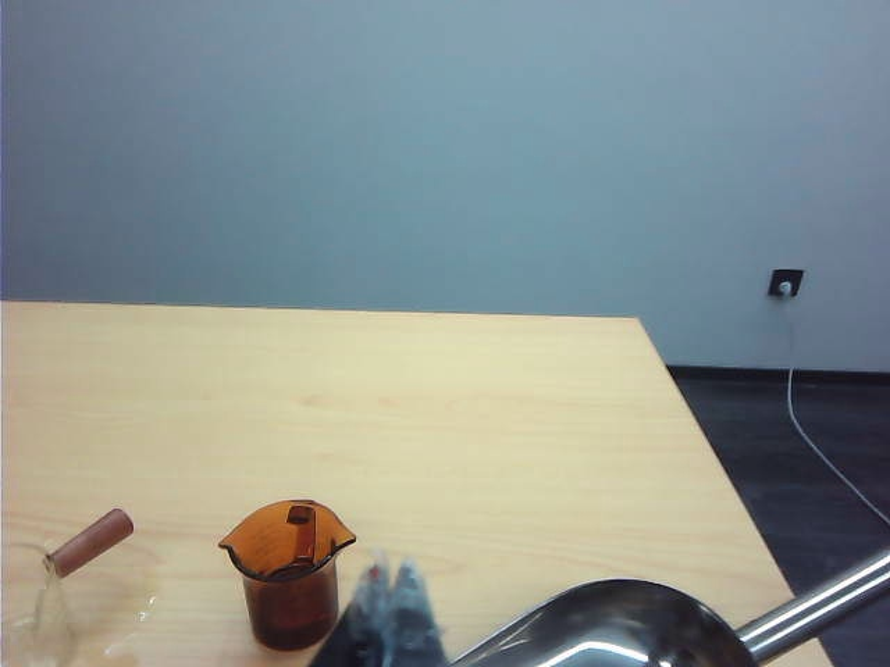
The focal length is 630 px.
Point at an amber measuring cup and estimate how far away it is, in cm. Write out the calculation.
Position in the image: (285, 548)
Edge pixels: (272, 505), (324, 634)
Size in the image = sqrt((324 - 272)**2 + (634 - 505)**2) = 139 px
Physical size ~ 7.7 cm
Distance from the camera = focal length * physical size / size in the image = 630 * 7.7 / 139 = 34.9 cm
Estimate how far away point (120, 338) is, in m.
0.668
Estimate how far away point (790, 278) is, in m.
1.962
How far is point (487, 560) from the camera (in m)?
0.413
